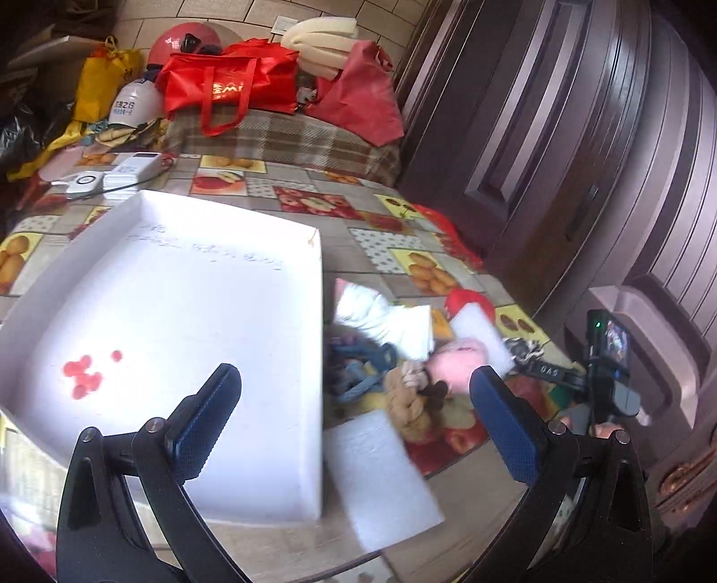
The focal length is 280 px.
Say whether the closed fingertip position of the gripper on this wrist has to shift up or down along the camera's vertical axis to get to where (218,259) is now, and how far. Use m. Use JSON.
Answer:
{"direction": "up", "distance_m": 0.073}

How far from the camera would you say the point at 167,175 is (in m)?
0.407

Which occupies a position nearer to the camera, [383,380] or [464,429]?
[383,380]

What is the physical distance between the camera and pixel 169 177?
1.327 feet

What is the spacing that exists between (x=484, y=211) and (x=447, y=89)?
438 millimetres

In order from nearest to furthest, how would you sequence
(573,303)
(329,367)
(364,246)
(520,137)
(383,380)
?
1. (383,380)
2. (329,367)
3. (364,246)
4. (573,303)
5. (520,137)

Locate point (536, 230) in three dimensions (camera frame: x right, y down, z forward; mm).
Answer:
(429, -149, 539)

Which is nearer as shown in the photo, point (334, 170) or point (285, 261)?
point (285, 261)

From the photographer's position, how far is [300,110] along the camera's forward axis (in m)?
0.737

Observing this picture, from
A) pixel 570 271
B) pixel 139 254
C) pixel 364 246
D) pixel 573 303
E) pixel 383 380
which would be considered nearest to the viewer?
pixel 383 380

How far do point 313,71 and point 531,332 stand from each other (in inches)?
37.12

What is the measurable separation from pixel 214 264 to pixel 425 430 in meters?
0.268

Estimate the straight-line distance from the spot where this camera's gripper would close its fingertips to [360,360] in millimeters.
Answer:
73

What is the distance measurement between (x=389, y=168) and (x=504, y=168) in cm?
38.4

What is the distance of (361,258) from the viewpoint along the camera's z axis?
40.7cm

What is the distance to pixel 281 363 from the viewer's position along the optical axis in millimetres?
213

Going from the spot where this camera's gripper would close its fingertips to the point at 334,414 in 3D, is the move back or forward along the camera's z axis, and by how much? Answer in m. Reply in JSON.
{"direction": "forward", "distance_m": 0.067}

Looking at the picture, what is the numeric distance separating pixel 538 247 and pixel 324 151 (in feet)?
2.107

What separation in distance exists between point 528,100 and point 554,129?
156 millimetres

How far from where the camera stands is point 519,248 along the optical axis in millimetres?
698

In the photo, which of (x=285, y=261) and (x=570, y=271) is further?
(x=570, y=271)

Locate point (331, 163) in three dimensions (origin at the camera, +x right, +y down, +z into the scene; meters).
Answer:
(-0.070, -0.391, 0.771)

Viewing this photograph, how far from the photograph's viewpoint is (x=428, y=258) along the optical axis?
1.597 feet

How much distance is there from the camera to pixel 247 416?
0.548 ft

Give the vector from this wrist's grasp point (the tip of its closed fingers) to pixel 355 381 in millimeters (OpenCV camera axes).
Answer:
(1, 27, 58)

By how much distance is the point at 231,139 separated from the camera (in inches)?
24.67

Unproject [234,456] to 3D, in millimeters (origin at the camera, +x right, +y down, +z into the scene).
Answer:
(-76, 103, 141)
